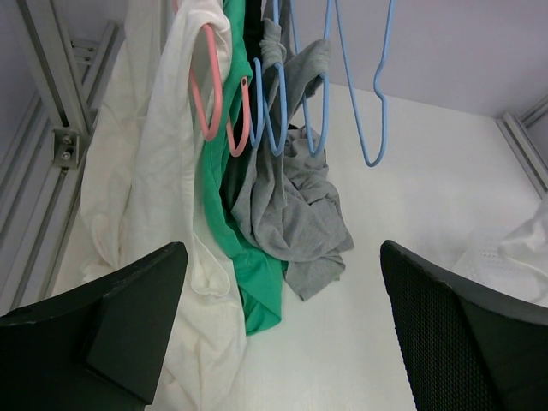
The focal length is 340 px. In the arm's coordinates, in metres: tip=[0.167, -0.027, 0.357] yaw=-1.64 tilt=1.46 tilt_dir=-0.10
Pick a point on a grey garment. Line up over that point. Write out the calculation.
Grey garment: pixel (295, 226)
Going straight down, the gripper lands at: (209, 359)
Error right in the picture ≈ 0.100 m
Error up in the picture ≈ 0.178 m
Picture right, in the arm's axes = (cos(yaw), sin(yaw)) = (cos(-1.64), sin(-1.64)) = (-0.069, -0.998)
Picture up, in the arm's axes = (-sin(yaw), cos(yaw)) = (0.998, -0.069)
Move = error right * picture right + error up * picture up = 0.100 * (-0.069, -0.998) + 0.178 * (0.998, -0.069) = (0.171, -0.112) m
New position = tip + move = (0.167, -0.027) + (0.171, -0.112) = (0.338, -0.139) m
Distance to move = sqrt(0.171^2 + (-0.112)^2) = 0.204 m
Lined up before the move (within 0.02 m)? 0.204 >= 0.02, so no
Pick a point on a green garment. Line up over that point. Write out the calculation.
Green garment: pixel (258, 270)
Going straight down, the gripper lands at: (209, 359)
Error right in the picture ≈ 0.049 m
Error up in the picture ≈ 0.111 m
Picture right, in the arm's axes = (cos(yaw), sin(yaw)) = (cos(-1.64), sin(-1.64)) = (-0.069, -0.998)
Picture up, in the arm's axes = (-sin(yaw), cos(yaw)) = (0.998, -0.069)
Move = error right * picture right + error up * picture up = 0.049 * (-0.069, -0.998) + 0.111 * (0.998, -0.069) = (0.107, -0.057) m
New position = tip + move = (0.167, -0.027) + (0.107, -0.057) = (0.274, -0.084) m
Distance to move = sqrt(0.107^2 + (-0.057)^2) = 0.121 m
Lined up before the move (within 0.02 m)? 0.121 >= 0.02, so no
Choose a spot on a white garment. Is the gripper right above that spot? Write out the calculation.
White garment: pixel (149, 156)
Going straight down, the gripper lands at: (209, 359)
Error right in the picture ≈ -0.081 m
Error up in the picture ≈ 0.106 m
Picture right, in the arm's axes = (cos(yaw), sin(yaw)) = (cos(-1.64), sin(-1.64)) = (-0.069, -0.998)
Picture up, in the arm's axes = (-sin(yaw), cos(yaw)) = (0.998, -0.069)
Move = error right * picture right + error up * picture up = -0.081 * (-0.069, -0.998) + 0.106 * (0.998, -0.069) = (0.111, 0.074) m
New position = tip + move = (0.167, -0.027) + (0.111, 0.074) = (0.278, 0.047) m
Distance to move = sqrt(0.111^2 + 0.074^2) = 0.133 m
Lined up (within 0.02 m)? 0.133 >= 0.02, so no
